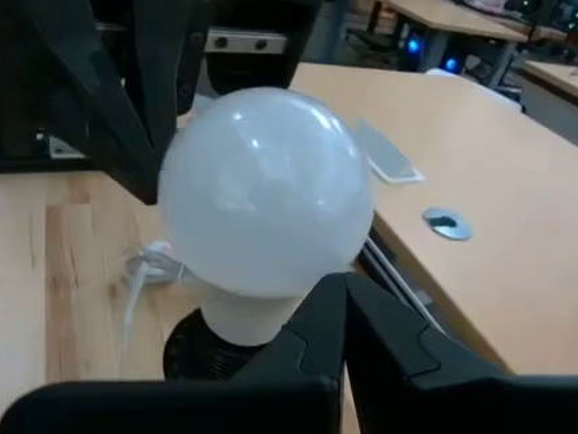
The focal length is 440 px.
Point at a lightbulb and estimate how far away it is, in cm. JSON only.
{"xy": [265, 197], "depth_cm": 11.5}
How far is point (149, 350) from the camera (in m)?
0.367
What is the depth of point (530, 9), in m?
2.895
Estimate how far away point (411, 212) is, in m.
0.629
